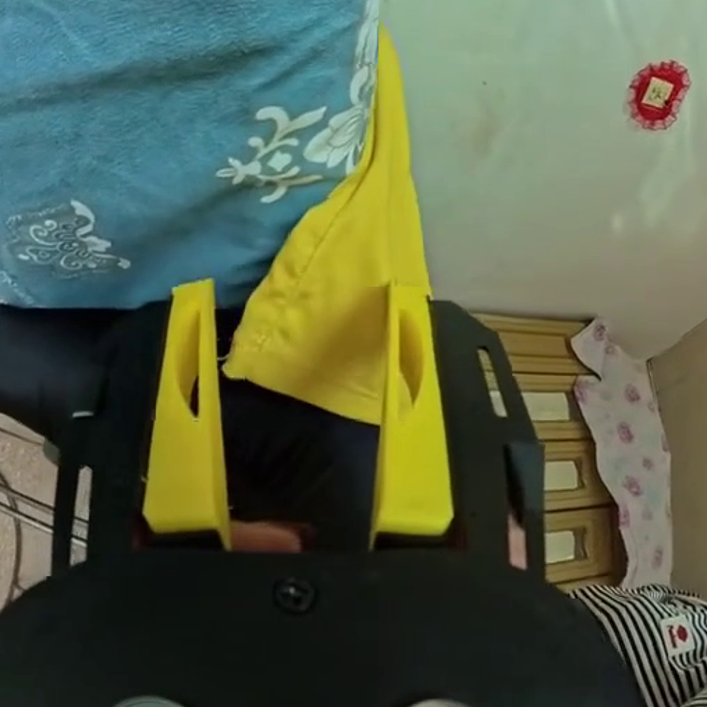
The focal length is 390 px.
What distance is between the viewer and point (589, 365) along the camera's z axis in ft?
10.563

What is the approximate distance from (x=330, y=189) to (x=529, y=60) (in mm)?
1854

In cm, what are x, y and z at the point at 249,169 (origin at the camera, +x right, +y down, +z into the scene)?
(-6.7, -12.2, 23.3)

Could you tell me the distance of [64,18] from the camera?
0.117m

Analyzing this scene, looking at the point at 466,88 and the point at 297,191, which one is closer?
the point at 297,191

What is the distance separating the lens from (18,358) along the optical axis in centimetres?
38.4

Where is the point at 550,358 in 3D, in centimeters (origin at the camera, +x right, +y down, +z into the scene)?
(175.2, 8.1, 328.0)

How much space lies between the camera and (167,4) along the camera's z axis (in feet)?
0.408

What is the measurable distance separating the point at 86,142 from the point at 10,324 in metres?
0.363

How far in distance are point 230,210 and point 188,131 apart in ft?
0.267

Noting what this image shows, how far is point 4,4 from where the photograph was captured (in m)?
0.097

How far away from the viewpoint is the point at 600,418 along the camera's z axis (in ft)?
10.034

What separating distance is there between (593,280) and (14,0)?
11.854 feet

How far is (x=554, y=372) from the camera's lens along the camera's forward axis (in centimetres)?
323.8

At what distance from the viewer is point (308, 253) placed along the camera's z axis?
10.02 inches

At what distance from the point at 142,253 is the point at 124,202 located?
83 mm

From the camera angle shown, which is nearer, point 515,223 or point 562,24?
point 562,24

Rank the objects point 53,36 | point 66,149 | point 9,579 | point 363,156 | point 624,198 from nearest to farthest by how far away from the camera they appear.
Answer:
point 53,36
point 66,149
point 363,156
point 9,579
point 624,198

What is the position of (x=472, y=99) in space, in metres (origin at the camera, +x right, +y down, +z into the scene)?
(0.629, -1.206, 1.617)

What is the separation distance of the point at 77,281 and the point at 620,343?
15.494 ft

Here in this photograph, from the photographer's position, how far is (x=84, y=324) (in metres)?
0.418

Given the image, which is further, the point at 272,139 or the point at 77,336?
the point at 77,336

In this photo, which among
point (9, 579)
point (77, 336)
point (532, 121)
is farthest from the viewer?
point (532, 121)
